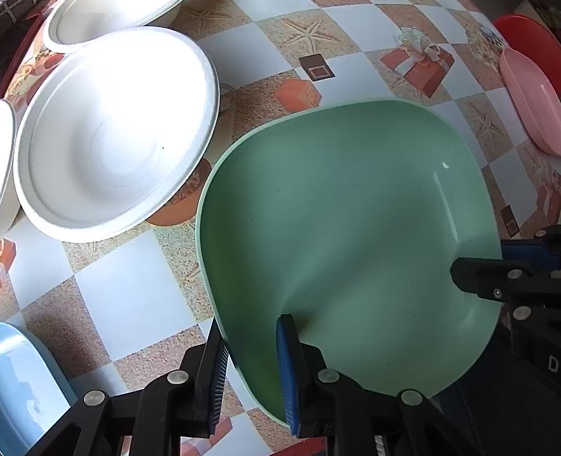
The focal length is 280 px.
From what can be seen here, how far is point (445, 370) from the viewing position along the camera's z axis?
0.114 meters

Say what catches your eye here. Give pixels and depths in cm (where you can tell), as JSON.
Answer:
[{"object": "blue dish", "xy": [10, 384]}, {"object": "red plate", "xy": [534, 48]}, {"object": "large green plate", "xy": [348, 226], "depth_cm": 12.5}, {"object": "pink dish", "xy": [538, 99]}]

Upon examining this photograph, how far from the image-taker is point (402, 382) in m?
0.115

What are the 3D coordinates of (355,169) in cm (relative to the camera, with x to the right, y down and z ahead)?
(3.4, -2.7, 12.2)

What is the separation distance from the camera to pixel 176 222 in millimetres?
163

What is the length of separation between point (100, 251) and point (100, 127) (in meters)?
0.090

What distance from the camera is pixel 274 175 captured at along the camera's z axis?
116 millimetres

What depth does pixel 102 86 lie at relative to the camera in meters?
0.161

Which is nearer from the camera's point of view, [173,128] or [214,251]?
[214,251]

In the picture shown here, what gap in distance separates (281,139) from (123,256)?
0.396ft

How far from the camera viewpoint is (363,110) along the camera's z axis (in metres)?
0.114

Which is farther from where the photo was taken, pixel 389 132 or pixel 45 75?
pixel 45 75

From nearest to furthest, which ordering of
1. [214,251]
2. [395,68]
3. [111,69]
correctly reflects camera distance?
1. [214,251]
2. [111,69]
3. [395,68]

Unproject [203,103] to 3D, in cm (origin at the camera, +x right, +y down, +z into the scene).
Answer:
(-3.9, -6.7, 13.5)

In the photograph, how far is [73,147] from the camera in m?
0.158

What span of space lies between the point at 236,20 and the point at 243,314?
229 mm

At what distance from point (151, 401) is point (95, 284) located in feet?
0.421

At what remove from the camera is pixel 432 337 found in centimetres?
11.9
